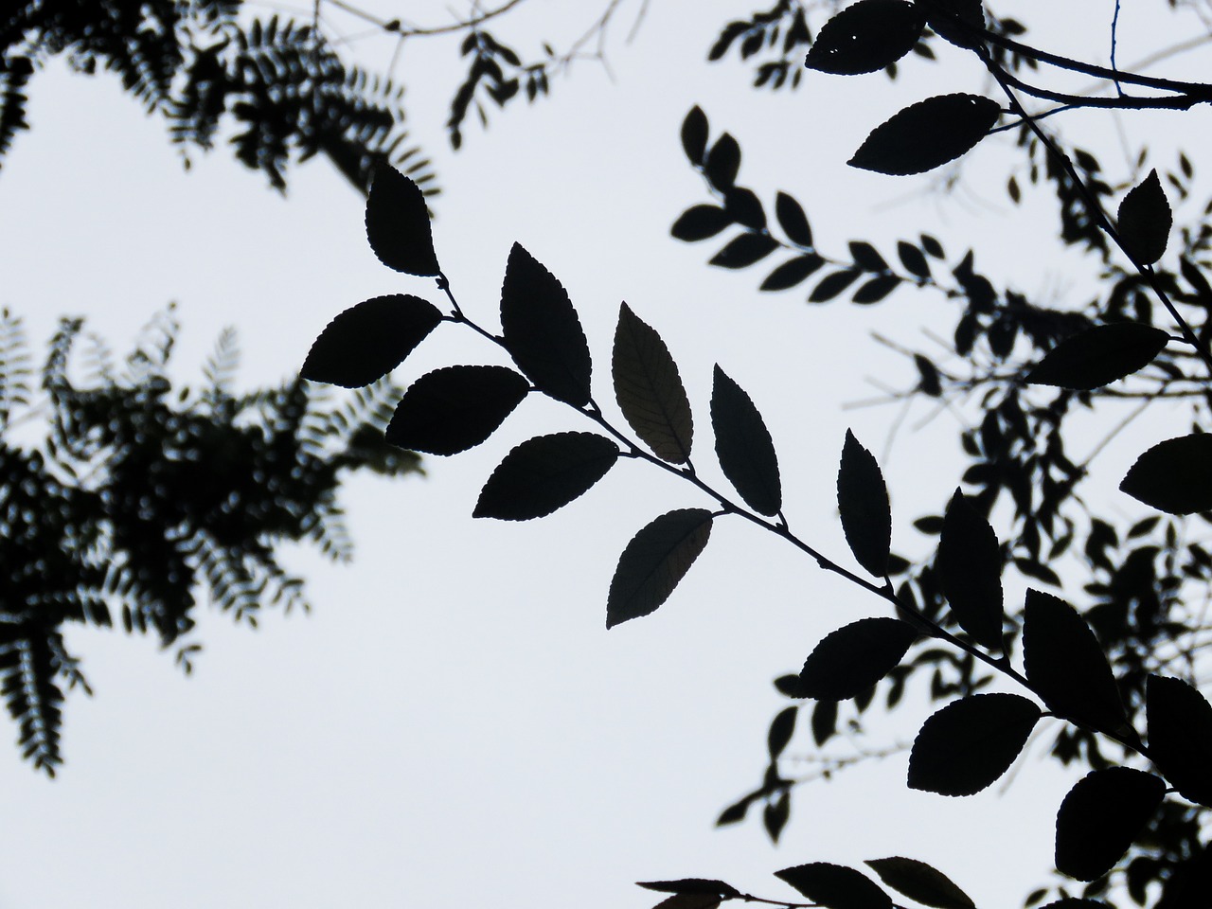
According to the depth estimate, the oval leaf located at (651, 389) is 32.6 cm from the camera.
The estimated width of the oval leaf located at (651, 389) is 1.9 cm.
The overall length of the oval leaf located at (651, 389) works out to 4.8 cm.
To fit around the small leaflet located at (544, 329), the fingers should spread 2.1 cm.
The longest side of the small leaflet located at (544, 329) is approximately 4.7 cm.
